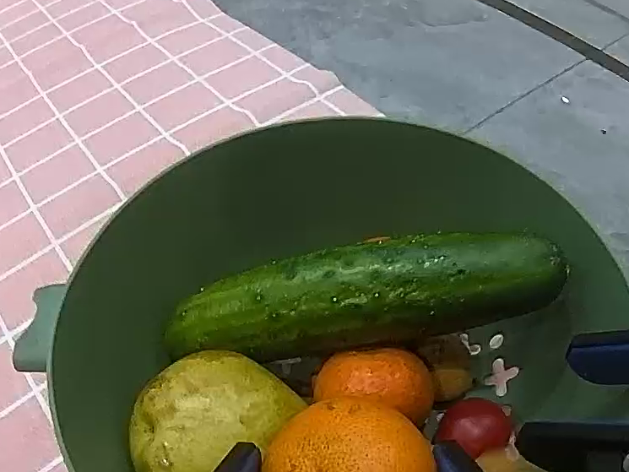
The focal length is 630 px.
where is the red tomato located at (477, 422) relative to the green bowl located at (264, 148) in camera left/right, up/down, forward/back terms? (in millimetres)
right by 85, down by 110, back by 14
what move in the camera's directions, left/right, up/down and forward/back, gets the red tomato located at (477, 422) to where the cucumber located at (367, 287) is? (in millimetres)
left by 43, up by 52, back by 17
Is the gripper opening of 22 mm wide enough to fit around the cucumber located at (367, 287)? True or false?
False.
